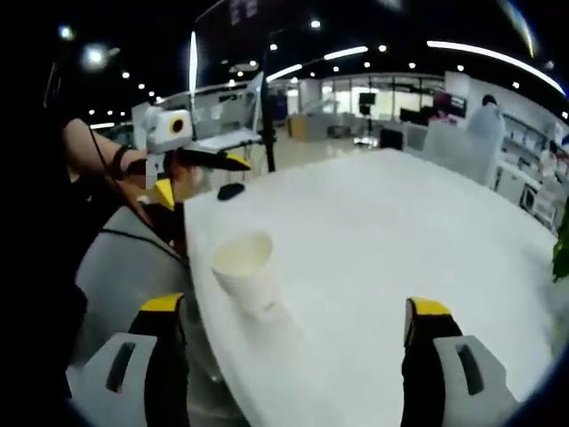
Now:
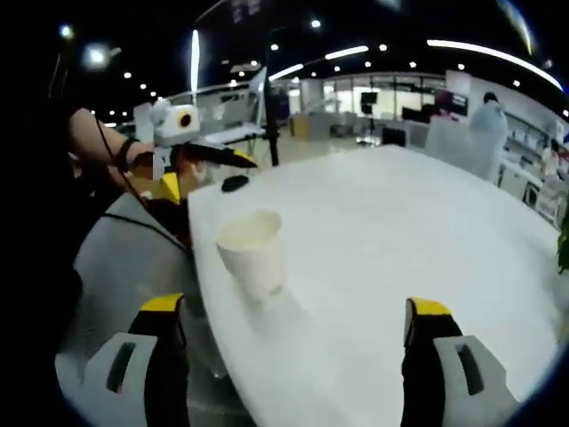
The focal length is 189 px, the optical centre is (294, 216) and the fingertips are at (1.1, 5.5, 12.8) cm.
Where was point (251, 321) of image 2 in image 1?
[246, 334]
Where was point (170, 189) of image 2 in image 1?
[164, 196]
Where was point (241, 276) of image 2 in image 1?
[235, 294]
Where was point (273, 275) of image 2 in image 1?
[267, 294]
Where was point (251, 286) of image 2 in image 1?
[245, 302]
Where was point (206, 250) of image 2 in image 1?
[202, 262]
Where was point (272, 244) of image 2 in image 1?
[265, 267]
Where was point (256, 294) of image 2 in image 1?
[250, 309]
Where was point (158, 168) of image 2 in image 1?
[151, 176]
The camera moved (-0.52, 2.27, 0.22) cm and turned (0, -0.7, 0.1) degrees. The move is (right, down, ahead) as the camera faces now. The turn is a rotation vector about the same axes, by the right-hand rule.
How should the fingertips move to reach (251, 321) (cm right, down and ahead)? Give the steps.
Same point in image 1: (246, 334)
Lens distortion: too large to triangulate
Depth ≈ 20.6 cm
Right of the camera ≈ -5.4 cm
Down from the camera ≈ 13.1 cm
From the fingertips = (right, down, depth) - fingertips = (-5.4, 13.1, 20.6) - (1.1, 5.5, 12.8) = (-6.5, 7.6, 7.8) cm
Is that point where the fingertips would close? no
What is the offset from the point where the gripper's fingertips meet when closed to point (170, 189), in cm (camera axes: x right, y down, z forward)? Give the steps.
Same point in image 1: (164, 196)
Lens distortion: too large to triangulate
Depth ≈ 18.5 cm
Right of the camera ≈ -14.5 cm
Down from the camera ≈ -3.1 cm
From the fingertips = (right, down, depth) - fingertips = (-14.5, -3.1, 18.5) - (1.1, 5.5, 12.8) = (-15.6, -8.6, 5.7) cm
Is that point where the fingertips would close? no
